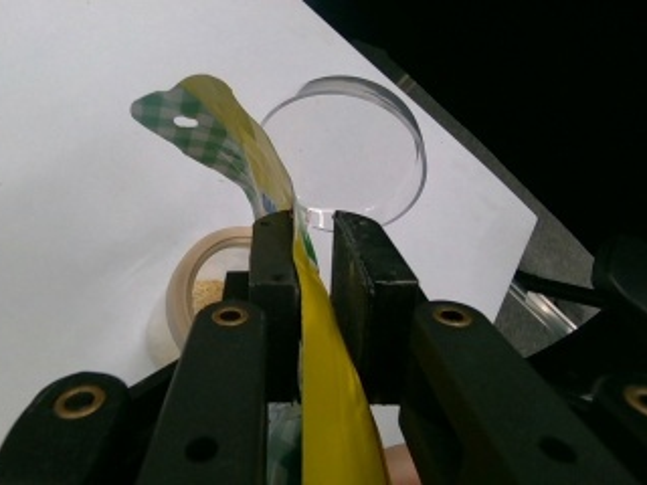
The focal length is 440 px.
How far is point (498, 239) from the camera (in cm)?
43.4
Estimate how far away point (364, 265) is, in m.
0.085
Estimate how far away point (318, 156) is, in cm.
20.8
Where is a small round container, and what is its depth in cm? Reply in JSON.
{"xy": [342, 130], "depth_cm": 19.3}
